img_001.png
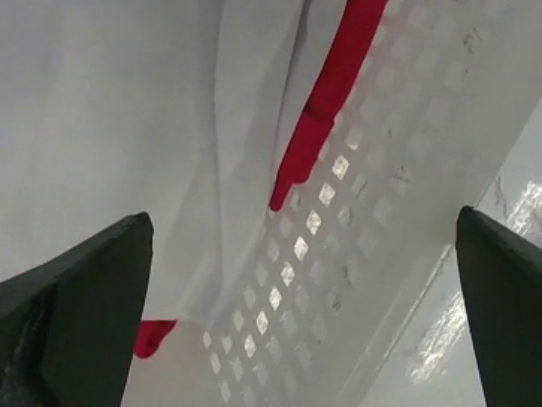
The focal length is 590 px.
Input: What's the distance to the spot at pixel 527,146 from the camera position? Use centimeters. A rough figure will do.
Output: 26
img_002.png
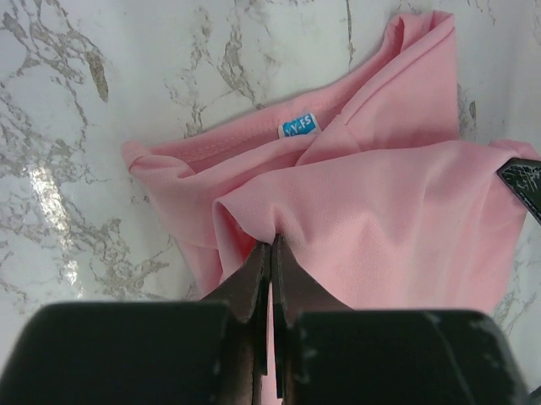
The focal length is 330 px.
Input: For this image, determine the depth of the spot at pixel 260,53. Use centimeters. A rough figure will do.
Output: 17
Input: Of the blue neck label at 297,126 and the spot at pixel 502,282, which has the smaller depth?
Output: blue neck label at 297,126
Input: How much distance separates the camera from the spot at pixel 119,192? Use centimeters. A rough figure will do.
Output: 16
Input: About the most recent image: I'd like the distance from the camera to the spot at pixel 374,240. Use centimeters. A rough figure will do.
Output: 16
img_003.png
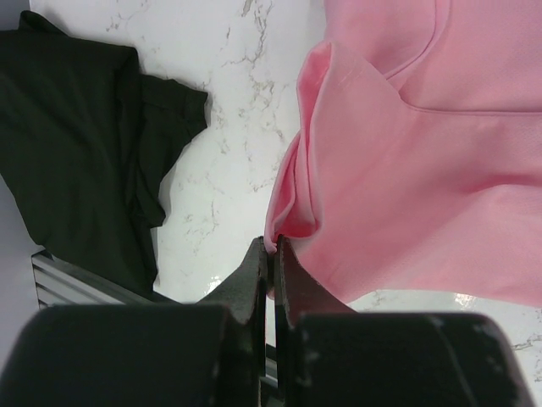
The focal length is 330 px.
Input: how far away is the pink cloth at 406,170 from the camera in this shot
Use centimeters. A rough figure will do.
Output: 20
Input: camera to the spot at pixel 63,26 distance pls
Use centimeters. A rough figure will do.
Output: 28
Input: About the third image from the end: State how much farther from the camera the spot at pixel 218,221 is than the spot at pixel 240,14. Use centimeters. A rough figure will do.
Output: 4
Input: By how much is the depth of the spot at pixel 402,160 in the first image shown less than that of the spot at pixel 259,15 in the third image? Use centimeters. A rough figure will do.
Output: 5
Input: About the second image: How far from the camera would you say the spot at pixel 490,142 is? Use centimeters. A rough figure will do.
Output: 27
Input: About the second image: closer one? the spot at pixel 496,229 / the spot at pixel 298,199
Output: spot at pixel 298,199
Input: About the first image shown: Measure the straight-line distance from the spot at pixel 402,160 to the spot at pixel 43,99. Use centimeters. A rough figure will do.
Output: 11
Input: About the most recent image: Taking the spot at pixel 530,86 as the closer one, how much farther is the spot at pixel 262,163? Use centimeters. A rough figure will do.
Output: 8
